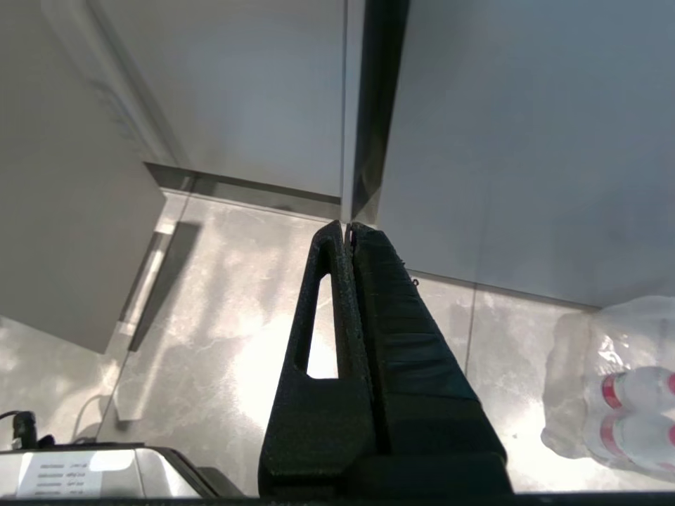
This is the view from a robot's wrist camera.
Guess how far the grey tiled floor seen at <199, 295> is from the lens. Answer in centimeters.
80.9 centimeters.
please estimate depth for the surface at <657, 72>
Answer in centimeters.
33.7 centimeters.
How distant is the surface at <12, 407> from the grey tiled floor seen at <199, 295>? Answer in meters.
0.367 meters.
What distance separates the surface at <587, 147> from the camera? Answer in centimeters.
42.2 centimeters.
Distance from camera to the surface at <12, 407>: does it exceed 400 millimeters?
Yep.
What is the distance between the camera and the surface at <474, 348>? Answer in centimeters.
78.9 centimeters.
